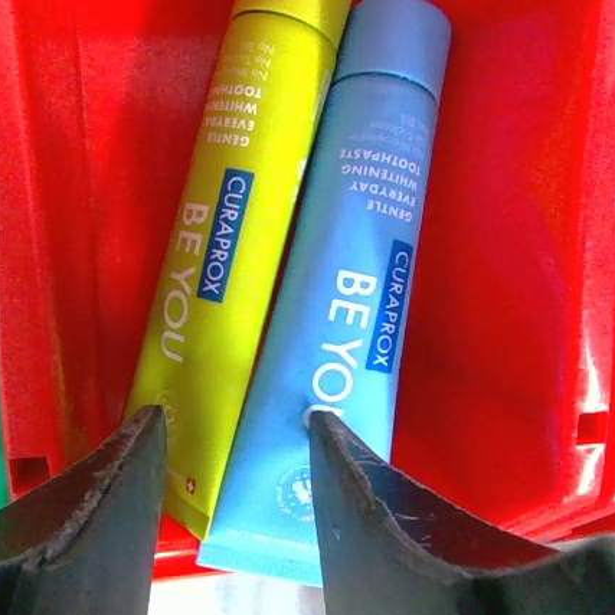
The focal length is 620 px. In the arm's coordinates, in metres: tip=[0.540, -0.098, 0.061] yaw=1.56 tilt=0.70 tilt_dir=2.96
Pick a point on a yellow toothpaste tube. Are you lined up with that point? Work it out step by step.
Yellow toothpaste tube: pixel (281, 36)
Going straight down, the gripper lands at: (232, 419)
Offset right in the picture: about 0.014 m
Offset up in the picture: about 0.092 m
Picture right, in the arm's axes = (cos(yaw), sin(yaw)) = (cos(1.56), sin(1.56)) = (0.011, 1.000)
Picture up, in the arm's axes = (-sin(yaw), cos(yaw)) = (-1.000, 0.011)
Move = offset right * picture right + offset up * picture up = 0.014 * (0.011, 1.000) + 0.092 * (-1.000, 0.011) = (-0.092, 0.015) m
Target = tip + move = (0.540, -0.098) + (-0.092, 0.015) = (0.448, -0.083) m
Length of the move = sqrt((-0.092)^2 + 0.015^2) = 0.093 m
Lined up (within 0.02 m)? 0.093 >= 0.02, so no
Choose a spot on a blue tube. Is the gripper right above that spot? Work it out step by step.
Blue tube: pixel (329, 360)
Going straight down, the gripper lands at: (232, 419)
Offset right in the picture: about 0.024 m
Offset up in the picture: about 0.014 m
Picture right, in the arm's axes = (cos(yaw), sin(yaw)) = (cos(1.56), sin(1.56)) = (0.011, 1.000)
Picture up, in the arm's axes = (-sin(yaw), cos(yaw)) = (-1.000, 0.011)
Move = offset right * picture right + offset up * picture up = 0.024 * (0.011, 1.000) + 0.014 * (-1.000, 0.011) = (-0.014, 0.024) m
Target = tip + move = (0.540, -0.098) + (-0.014, 0.024) = (0.526, -0.074) m
Length of the move = sqrt((-0.014)^2 + 0.024^2) = 0.028 m
Lined up (within 0.02 m)? 0.028 >= 0.02, so no
